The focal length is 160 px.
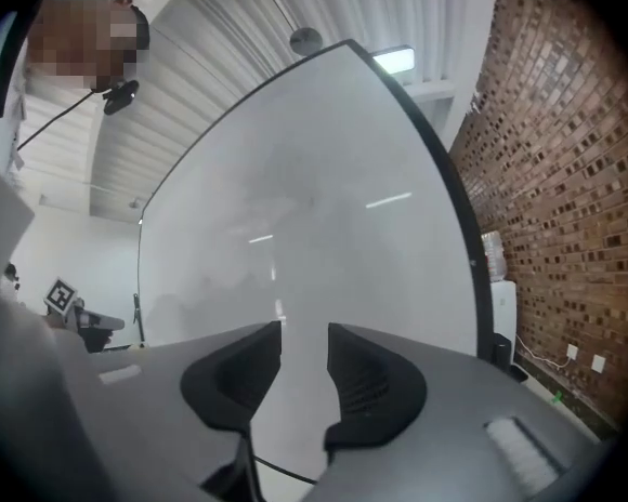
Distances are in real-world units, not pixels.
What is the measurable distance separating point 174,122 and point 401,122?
202.9cm

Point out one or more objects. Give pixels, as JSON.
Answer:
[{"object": "brick wall", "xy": [543, 189]}, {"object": "whiteboard", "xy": [314, 222]}]

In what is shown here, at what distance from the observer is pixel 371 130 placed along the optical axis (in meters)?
0.54

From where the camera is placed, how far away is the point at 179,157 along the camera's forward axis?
4.970ft

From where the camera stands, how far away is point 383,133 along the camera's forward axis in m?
0.52

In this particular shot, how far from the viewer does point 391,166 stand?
52.2 cm

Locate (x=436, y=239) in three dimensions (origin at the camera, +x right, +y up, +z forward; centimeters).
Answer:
(40.7, 3.1, 47.3)

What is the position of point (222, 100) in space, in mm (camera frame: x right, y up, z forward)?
(-841, 1405, 1019)

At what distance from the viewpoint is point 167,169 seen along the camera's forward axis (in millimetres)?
1624

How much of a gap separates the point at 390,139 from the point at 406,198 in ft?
0.81

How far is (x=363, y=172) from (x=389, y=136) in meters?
0.19

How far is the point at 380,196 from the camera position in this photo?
1.778 ft

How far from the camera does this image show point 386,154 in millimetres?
526

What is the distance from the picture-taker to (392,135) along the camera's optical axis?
0.51 m
